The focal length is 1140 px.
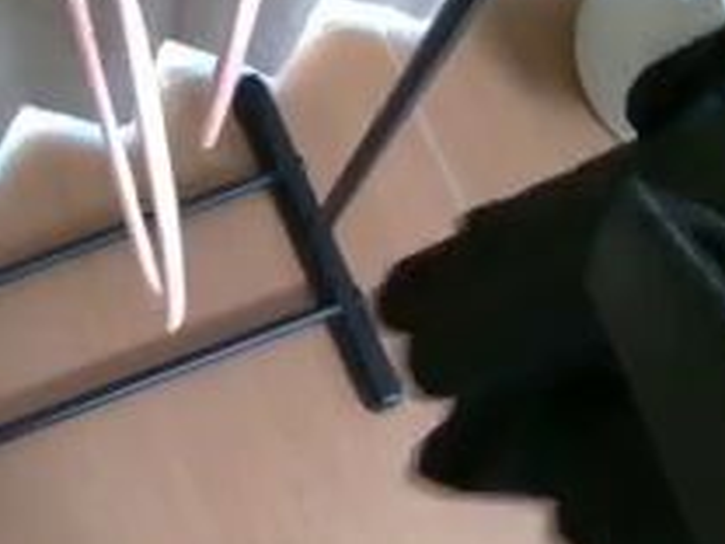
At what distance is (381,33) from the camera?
1368 mm

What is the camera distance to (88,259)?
3.977 feet

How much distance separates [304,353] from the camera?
123.1 cm

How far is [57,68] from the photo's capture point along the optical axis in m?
1.142

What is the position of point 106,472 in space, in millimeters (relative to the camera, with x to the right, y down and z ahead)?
(-265, 208, 1150)

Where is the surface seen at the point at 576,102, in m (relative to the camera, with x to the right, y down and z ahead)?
(0.233, -0.193, 1.380)

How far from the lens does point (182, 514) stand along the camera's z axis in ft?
3.790

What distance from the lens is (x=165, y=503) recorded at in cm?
115.4

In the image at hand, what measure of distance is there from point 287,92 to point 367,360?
32.5 cm

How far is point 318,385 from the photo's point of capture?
4.017 feet

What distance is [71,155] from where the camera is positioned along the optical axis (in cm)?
124.1

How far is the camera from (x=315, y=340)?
1238mm

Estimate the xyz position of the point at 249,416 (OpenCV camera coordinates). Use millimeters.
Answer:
(-122, 152, 1199)
